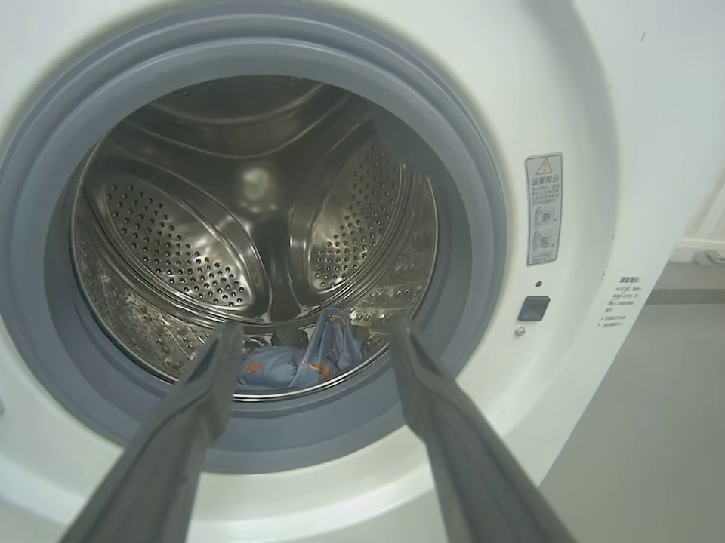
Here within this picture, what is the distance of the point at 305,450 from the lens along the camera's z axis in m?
0.32

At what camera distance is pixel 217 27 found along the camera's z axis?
0.16m

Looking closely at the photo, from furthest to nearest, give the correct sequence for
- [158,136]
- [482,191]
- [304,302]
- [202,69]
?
[304,302] > [158,136] > [482,191] > [202,69]

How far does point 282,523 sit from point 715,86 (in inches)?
18.73

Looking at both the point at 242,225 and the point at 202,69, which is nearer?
the point at 202,69

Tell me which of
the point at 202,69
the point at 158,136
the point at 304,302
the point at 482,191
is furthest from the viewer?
the point at 304,302

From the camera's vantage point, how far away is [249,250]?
604 millimetres

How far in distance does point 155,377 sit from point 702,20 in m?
0.47

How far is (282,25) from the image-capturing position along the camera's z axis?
0.555 feet

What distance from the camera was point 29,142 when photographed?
159 mm

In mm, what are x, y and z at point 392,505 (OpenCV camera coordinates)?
(28, 225, 360)

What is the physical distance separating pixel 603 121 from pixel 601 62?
1.42 inches

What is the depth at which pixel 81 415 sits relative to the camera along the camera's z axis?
239 millimetres

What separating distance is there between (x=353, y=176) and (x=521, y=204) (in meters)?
0.36

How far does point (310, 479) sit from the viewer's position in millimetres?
335

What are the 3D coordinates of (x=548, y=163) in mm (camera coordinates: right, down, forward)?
(122, -71, 253)

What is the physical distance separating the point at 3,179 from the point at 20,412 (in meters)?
0.16

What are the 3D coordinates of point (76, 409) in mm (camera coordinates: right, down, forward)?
(-197, 96, 235)

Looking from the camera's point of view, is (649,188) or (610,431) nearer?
(649,188)

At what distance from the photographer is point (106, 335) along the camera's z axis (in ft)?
0.96

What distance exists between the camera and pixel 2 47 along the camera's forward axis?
139 millimetres

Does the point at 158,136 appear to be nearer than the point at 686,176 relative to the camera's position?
No

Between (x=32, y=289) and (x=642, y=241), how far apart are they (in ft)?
1.33
